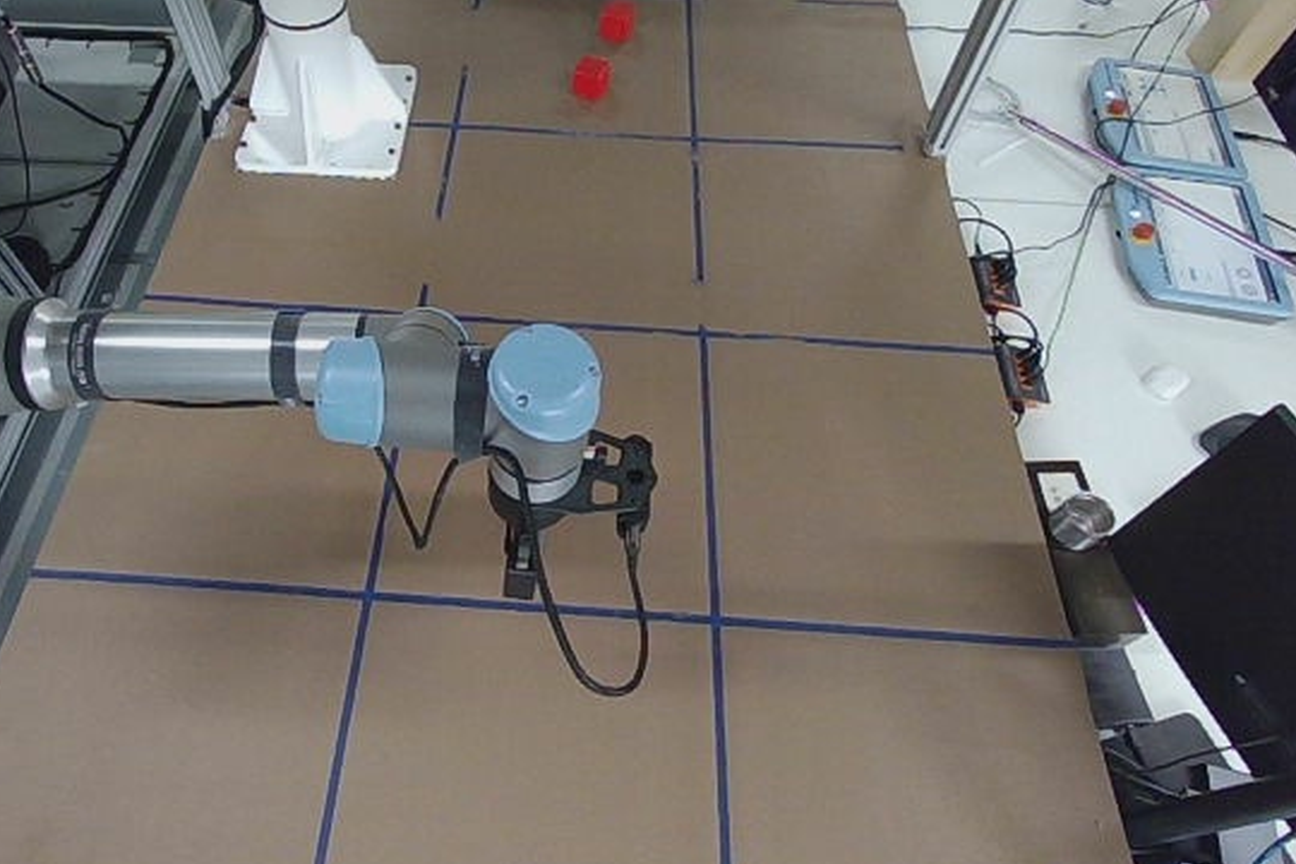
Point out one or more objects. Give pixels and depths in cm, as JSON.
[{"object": "orange black connector box one", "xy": [994, 272], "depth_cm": 138.5}, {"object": "grabber stick tool", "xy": [1266, 243], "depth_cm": 142.6}, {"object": "orange black connector box two", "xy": [1018, 356], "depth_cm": 129.8}, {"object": "steel cup", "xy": [1081, 522], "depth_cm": 108.9}]
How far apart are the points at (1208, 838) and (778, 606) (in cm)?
50.5
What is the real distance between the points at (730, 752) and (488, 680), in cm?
26.7
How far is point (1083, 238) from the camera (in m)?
1.48
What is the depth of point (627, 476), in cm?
71.9
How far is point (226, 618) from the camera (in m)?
1.01
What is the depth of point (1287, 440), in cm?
76.5
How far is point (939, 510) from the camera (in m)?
1.09
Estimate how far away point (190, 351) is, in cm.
71.9
